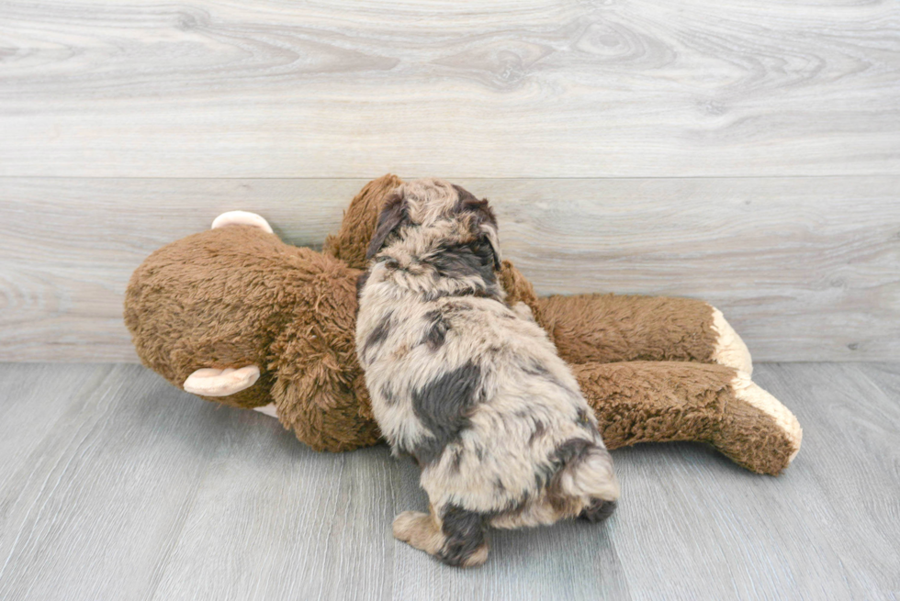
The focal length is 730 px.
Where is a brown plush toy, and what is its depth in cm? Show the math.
Location: (318, 382)
Opposite edges: (125, 299), (795, 418)
Size in pixels = sqrt((795 - 125)^2 + (418 - 299)^2) = 680 px
Physical size ≈ 63.0 cm
Depth = focal length * physical size / size in pixels = 730 * 63.0 / 680 = 67.6 cm
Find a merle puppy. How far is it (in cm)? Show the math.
Location: (469, 383)
Opposite edges: (400, 187), (522, 526)
Size in pixels = sqrt((522 - 400)^2 + (526 - 187)^2) = 360 px
Physical size ≈ 28.6 cm
Depth = focal length * physical size / size in pixels = 730 * 28.6 / 360 = 58.0 cm
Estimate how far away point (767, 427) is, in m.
0.664
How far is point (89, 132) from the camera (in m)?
0.733
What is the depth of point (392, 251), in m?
0.633
